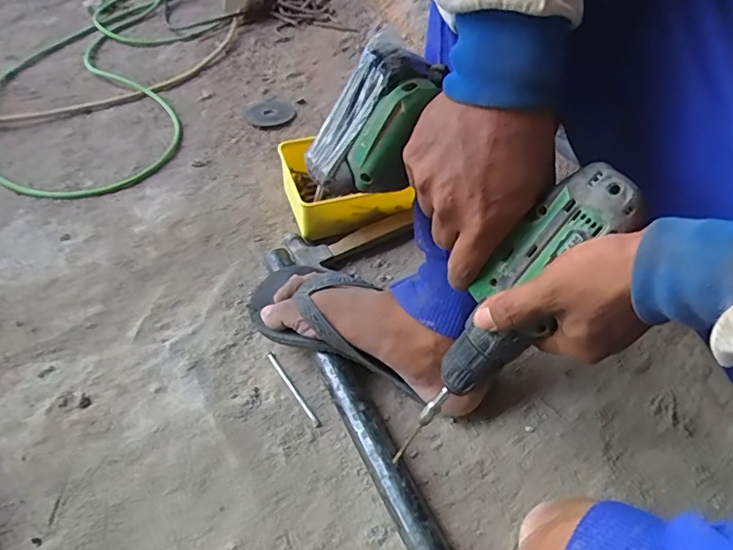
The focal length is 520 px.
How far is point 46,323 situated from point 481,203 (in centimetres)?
50.7

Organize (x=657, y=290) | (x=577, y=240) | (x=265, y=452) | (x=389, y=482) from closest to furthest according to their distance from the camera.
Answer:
(x=657, y=290)
(x=577, y=240)
(x=389, y=482)
(x=265, y=452)

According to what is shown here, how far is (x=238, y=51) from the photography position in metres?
0.938

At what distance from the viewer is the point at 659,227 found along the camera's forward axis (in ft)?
0.916

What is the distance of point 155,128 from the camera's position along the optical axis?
0.815 metres

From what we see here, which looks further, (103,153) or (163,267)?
(103,153)

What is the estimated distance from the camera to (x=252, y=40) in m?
0.967

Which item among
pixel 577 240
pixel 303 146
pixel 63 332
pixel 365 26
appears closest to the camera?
pixel 577 240

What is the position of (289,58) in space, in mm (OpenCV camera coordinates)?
(-132, -379, 925)

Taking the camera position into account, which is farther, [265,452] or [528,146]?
[265,452]

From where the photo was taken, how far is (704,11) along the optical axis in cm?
31.7

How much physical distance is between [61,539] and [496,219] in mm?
443

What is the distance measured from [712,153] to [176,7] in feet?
3.387

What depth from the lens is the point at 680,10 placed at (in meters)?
0.326

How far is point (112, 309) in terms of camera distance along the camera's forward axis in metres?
0.613

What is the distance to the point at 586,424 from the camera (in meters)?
0.508

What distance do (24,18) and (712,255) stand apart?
47.16 inches

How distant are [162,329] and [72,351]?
88 mm

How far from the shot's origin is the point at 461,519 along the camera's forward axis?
45.5 cm

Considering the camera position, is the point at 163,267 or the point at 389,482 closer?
the point at 389,482

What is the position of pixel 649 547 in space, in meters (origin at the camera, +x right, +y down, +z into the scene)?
(0.171, 0.165, 0.303)

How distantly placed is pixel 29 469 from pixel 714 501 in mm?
623

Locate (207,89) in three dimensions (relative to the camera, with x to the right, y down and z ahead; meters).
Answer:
(-0.254, -0.302, 0.874)
